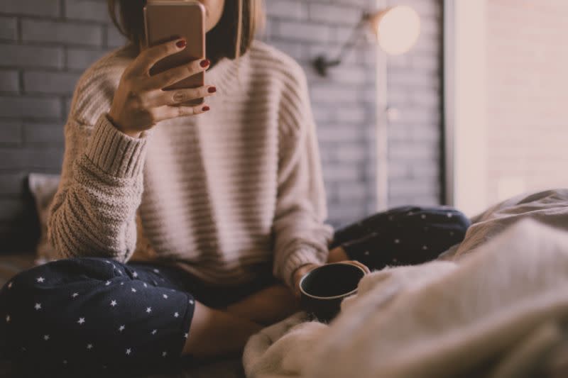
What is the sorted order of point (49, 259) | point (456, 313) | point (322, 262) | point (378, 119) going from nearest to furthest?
point (456, 313) < point (322, 262) < point (49, 259) < point (378, 119)

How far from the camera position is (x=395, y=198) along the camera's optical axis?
2.30 meters

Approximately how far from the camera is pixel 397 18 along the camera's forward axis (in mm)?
1785

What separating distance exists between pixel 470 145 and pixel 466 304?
2.25 m

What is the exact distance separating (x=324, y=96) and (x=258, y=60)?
3.40ft

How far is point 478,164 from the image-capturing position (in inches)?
94.7

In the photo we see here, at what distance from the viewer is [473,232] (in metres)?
0.68

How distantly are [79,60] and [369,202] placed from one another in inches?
55.4

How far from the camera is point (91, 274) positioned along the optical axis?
0.72 meters

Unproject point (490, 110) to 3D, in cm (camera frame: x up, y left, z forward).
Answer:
(43, -113, 248)

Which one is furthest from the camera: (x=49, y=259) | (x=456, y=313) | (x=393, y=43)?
(x=393, y=43)

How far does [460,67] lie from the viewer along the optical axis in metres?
2.35

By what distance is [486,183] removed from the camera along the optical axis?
2502mm

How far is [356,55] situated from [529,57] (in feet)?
3.67

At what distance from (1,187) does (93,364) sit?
1.23m

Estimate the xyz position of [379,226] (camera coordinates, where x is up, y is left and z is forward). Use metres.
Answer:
(-0.08, -0.20, 0.96)

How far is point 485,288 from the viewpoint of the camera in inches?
13.3

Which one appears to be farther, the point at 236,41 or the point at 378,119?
the point at 378,119

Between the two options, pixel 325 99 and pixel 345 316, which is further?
pixel 325 99

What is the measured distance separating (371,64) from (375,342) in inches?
80.3

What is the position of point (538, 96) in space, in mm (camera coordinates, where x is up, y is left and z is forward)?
(531, -1452, 2588)

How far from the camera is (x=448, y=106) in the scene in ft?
7.73

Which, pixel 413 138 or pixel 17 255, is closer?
pixel 17 255
